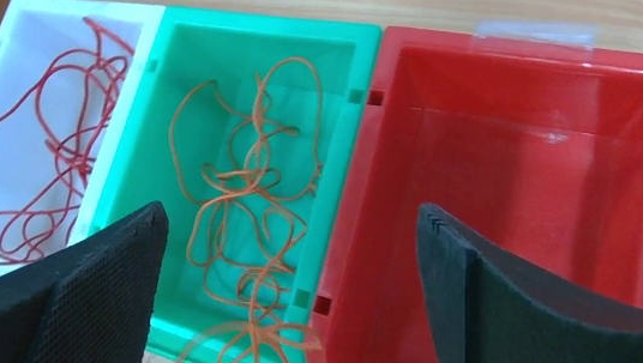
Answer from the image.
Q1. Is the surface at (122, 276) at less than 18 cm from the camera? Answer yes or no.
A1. yes

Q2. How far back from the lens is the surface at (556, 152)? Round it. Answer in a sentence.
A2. From the look of it, the surface at (556, 152) is 27 cm from the camera.

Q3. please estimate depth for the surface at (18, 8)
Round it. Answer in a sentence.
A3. The estimated depth of the surface at (18, 8) from the camera is 31 cm.

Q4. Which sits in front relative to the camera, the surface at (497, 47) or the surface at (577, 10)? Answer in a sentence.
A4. Between the surface at (497, 47) and the surface at (577, 10), the one that comes first in depth is the surface at (497, 47).

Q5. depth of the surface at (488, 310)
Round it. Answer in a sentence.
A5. The depth of the surface at (488, 310) is 9 cm.

